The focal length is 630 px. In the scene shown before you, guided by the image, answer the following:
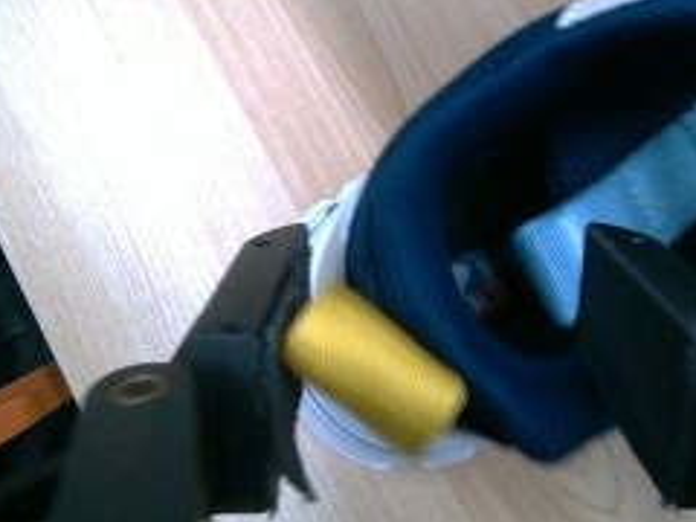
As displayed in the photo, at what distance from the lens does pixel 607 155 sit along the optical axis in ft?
0.446

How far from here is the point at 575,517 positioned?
0.175 meters

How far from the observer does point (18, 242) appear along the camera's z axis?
0.195 m

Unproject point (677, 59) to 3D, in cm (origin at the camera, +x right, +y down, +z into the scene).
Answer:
(7.1, -4.3, 12.8)

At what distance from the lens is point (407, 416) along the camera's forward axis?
0.320 feet

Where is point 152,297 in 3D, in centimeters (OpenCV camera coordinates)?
(-5.7, 1.0, 19.0)

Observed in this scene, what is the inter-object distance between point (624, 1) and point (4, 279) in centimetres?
24.1

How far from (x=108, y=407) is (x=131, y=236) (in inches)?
5.32

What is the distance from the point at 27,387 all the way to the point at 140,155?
10.4 centimetres

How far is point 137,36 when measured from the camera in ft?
0.651

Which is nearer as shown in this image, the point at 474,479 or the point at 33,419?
the point at 474,479

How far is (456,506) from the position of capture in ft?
0.585

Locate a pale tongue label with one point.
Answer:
(633, 216)

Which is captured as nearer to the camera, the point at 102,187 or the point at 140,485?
the point at 140,485

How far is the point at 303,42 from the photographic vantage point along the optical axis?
19.4 cm

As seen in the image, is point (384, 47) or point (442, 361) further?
point (384, 47)

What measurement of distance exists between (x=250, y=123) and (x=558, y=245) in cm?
10.1

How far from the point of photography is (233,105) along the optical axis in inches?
7.63
